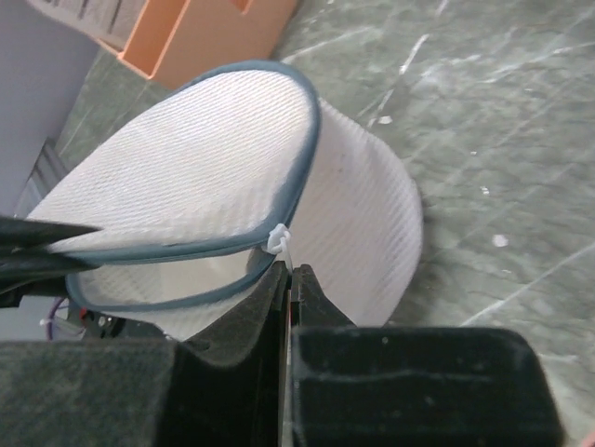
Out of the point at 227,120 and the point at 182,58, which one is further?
the point at 182,58

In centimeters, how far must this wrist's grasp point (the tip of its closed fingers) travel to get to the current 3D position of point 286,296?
4.0

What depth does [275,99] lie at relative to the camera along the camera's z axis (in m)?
0.180

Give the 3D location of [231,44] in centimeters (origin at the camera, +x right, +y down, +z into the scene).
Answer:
(-5.5, -14.9, 33.5)

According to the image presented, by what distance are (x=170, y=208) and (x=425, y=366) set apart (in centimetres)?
13.8

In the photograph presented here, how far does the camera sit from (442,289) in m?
0.232

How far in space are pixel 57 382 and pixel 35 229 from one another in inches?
5.15

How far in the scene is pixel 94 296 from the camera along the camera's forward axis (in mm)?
179

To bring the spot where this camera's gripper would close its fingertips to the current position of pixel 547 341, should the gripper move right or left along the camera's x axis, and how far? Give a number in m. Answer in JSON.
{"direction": "right", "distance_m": 0.126}

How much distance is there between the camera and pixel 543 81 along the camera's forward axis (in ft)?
0.718

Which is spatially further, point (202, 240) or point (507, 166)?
point (507, 166)

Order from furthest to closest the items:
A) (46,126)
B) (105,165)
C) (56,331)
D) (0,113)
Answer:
(46,126), (0,113), (56,331), (105,165)

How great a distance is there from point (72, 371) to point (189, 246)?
111 millimetres

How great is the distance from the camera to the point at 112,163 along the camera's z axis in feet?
0.619

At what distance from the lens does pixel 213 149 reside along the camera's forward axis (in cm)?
17.1

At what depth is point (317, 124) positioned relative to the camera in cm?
16.5

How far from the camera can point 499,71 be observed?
23.5cm

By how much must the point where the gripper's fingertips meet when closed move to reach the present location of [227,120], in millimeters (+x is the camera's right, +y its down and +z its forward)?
(-30, -64, 31)

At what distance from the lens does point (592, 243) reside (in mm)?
192

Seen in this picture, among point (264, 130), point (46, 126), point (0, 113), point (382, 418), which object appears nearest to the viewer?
point (382, 418)

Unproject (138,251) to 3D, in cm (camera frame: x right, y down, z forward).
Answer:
(-5.6, 1.0, 14.3)

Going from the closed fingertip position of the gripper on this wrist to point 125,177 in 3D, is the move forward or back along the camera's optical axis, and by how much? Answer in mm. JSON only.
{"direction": "forward", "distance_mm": 28}

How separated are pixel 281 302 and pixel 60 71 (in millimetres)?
661

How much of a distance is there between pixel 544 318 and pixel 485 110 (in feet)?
0.400

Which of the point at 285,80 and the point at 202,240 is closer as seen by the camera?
the point at 202,240

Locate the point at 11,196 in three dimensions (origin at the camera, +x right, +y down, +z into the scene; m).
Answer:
(-0.470, -0.044, 0.671)

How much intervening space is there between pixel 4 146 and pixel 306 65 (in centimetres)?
53.8
